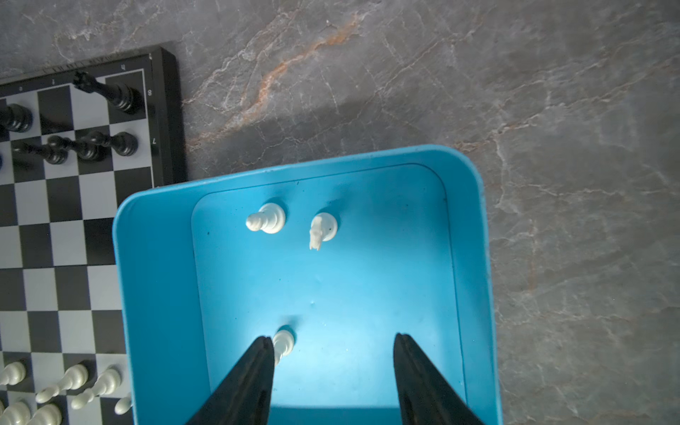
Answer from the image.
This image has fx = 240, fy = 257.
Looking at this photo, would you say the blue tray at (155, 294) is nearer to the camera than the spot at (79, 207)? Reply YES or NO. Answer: YES
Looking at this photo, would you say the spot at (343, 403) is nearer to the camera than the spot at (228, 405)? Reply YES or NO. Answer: NO
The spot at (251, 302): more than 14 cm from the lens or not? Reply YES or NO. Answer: YES
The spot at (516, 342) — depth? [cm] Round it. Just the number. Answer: 15
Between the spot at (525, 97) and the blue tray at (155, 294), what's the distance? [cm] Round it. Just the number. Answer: 25
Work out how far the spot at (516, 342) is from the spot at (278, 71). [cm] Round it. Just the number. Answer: 23
